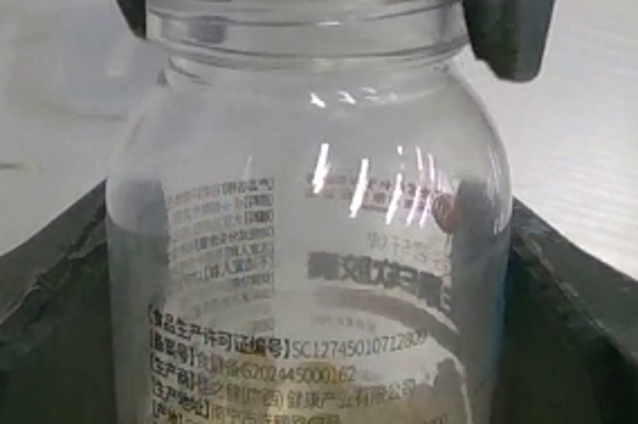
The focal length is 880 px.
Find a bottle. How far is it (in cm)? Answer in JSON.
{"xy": [311, 196], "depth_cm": 9.1}
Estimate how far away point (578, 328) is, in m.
0.084
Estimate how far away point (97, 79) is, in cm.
28.2
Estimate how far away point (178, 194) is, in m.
0.096
